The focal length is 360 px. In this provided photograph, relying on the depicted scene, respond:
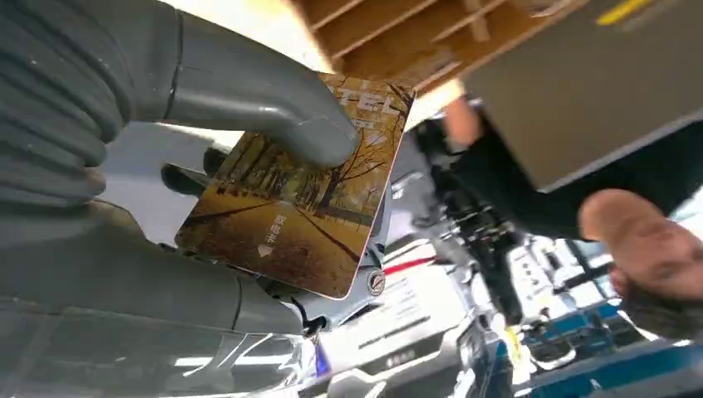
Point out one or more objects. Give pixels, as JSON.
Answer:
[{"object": "card", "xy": [307, 208]}]

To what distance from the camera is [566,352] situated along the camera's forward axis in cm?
206.9

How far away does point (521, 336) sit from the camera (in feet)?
6.775
